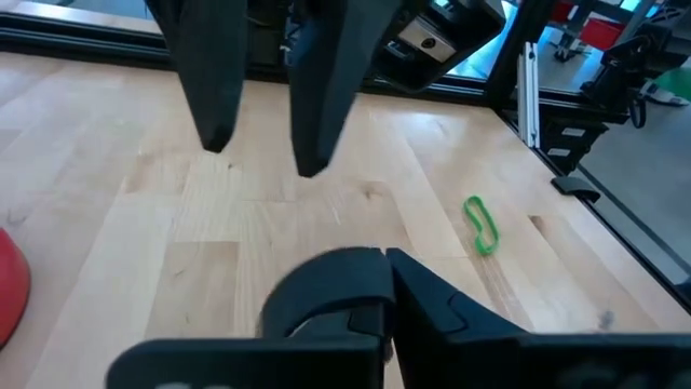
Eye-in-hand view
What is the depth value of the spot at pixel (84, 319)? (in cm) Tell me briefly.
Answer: Somewhere near 19.6 cm.
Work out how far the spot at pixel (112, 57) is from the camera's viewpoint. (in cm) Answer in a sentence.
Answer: The depth is 41.8 cm.
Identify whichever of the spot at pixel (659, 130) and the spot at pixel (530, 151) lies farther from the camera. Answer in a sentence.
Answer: I think the spot at pixel (659, 130).
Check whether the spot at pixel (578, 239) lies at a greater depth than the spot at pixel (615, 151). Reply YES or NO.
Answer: NO.
